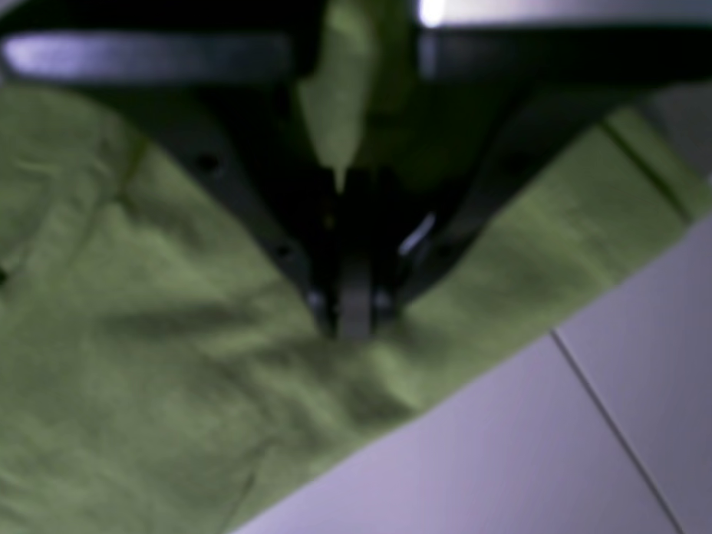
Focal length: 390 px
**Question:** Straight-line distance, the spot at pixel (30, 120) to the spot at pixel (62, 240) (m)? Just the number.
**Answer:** 0.038

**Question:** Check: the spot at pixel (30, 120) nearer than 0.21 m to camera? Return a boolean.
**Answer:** true

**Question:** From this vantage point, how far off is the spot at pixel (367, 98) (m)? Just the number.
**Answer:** 0.110

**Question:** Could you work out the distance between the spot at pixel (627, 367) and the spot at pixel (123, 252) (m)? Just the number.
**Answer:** 0.149

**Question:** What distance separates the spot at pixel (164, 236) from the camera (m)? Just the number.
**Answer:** 0.121

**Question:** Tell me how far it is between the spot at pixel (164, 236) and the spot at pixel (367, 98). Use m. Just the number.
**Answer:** 0.072

